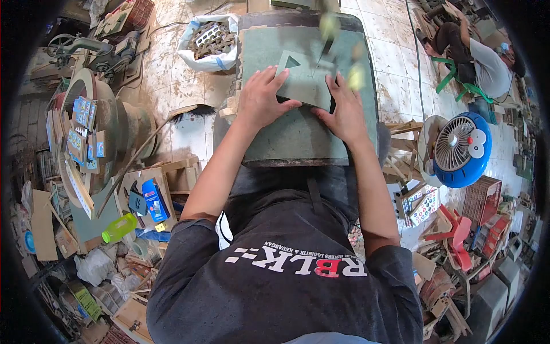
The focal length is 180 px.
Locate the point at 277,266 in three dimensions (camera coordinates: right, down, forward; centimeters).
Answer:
(0.0, 13.7, 24.0)

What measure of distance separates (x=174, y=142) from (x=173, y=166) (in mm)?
353

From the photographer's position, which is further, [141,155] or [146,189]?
[141,155]

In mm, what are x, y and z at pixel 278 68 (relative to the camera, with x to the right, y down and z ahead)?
(3, -246, 358)

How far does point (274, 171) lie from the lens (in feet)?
1.56

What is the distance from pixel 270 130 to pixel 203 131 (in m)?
0.86

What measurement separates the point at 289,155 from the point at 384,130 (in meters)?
0.34

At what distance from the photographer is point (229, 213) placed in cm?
49.9

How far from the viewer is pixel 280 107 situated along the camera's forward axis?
0.36m

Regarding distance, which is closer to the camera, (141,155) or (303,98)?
(303,98)

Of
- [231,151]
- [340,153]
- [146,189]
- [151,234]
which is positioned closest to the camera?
[231,151]

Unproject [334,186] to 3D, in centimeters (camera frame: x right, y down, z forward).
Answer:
(15.9, 3.1, 47.8)

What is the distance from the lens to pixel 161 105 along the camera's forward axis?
1044 millimetres

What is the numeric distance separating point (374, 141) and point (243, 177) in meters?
0.36

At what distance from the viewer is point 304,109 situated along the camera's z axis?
1.302ft

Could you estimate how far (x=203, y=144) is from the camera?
1109mm

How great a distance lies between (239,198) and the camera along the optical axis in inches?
19.31

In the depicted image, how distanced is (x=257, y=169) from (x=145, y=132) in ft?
3.37

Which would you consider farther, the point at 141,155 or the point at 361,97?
the point at 141,155

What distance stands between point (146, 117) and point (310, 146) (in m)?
1.22

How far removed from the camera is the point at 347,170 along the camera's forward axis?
483 mm

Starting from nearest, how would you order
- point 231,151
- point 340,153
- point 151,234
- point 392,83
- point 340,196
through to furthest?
point 231,151 → point 340,153 → point 340,196 → point 151,234 → point 392,83

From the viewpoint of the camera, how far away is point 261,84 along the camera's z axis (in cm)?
33.8
